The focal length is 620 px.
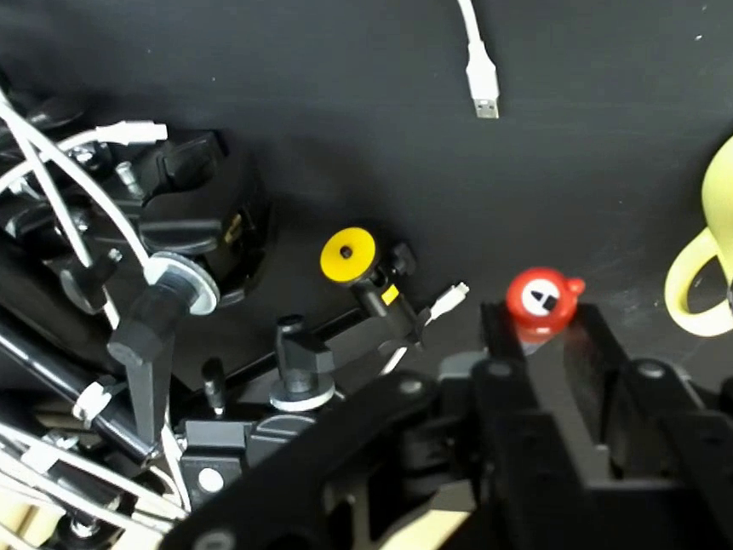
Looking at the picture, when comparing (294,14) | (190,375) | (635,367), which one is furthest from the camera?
(190,375)

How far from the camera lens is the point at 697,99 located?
0.292 meters

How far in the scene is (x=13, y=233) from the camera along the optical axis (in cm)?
35.4

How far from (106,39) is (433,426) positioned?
29.2 cm

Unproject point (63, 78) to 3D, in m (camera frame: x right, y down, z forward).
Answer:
(-0.158, -0.104, 0.348)

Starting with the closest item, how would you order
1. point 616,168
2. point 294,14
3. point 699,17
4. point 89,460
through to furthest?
point 699,17
point 294,14
point 616,168
point 89,460

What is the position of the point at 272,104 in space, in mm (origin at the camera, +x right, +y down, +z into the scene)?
(-49, -90, 336)

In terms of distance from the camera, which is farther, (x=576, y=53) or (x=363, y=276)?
(x=363, y=276)

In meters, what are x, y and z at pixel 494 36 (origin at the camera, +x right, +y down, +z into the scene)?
(0.060, -0.113, 0.290)

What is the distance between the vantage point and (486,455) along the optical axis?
99 millimetres

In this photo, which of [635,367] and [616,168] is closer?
[635,367]

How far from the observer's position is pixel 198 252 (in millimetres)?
278

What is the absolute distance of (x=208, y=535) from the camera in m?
0.086

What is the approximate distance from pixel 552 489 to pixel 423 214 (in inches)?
11.57

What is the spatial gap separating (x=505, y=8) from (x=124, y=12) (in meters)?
0.182

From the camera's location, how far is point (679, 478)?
89mm

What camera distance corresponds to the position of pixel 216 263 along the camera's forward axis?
0.293 metres

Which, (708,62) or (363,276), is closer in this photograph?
(708,62)

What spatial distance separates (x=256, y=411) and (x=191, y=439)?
3.7cm

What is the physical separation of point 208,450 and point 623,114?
280mm

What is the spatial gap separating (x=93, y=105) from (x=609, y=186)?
0.285 meters

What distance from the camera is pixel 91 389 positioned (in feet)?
1.222

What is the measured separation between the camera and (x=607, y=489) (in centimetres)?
9.2
